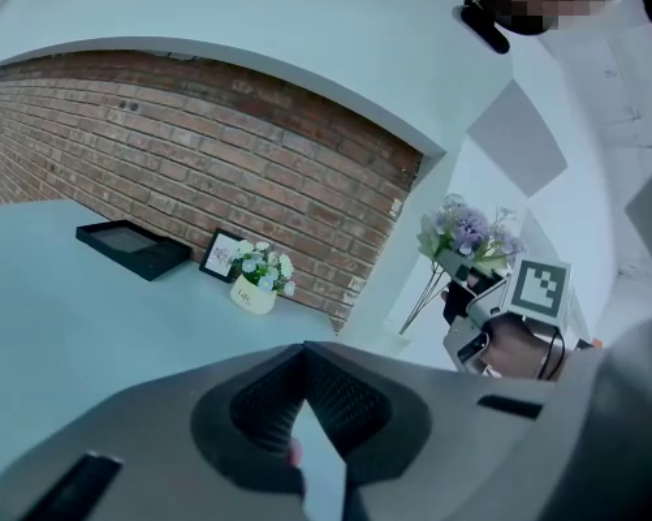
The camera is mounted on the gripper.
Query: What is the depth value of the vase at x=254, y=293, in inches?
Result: 19.2 inches
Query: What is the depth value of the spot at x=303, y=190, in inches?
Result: 23.8 inches
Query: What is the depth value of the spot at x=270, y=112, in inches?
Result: 20.1 inches
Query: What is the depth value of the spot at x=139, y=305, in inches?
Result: 11.9 inches
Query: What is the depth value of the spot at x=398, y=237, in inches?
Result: 25.3 inches
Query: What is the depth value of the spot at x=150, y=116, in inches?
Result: 16.4 inches
